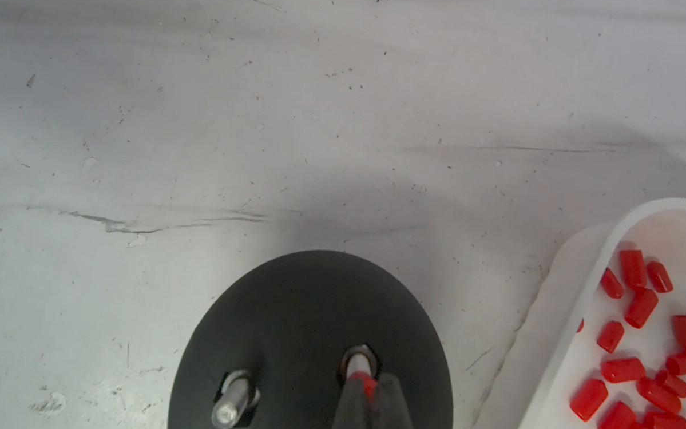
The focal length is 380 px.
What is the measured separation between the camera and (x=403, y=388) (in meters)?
0.136

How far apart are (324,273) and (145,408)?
15.7cm

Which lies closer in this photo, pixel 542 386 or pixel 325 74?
pixel 542 386

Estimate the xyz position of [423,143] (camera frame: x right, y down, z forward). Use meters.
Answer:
(0.055, -0.045, 0.252)

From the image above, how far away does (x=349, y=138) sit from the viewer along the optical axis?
0.251 metres

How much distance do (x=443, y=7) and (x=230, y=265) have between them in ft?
0.713

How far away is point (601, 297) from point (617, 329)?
1.9 centimetres

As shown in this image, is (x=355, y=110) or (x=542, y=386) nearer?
(x=542, y=386)

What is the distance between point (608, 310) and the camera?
24.1 cm

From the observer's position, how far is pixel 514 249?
0.247m

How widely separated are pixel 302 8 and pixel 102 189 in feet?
0.551

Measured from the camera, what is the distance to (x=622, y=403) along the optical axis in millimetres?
231

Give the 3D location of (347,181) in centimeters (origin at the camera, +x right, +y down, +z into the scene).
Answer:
(0.4, -2.1, 24.9)

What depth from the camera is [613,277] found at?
23.6cm

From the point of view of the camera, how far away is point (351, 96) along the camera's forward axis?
0.254m

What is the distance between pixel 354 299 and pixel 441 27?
0.656 feet

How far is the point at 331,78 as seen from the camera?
10.02 inches

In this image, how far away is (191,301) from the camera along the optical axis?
243 mm

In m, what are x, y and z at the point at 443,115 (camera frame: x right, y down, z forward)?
(0.069, -0.063, 0.253)

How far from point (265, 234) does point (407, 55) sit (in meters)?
0.147

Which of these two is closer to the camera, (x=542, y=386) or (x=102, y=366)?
(x=542, y=386)
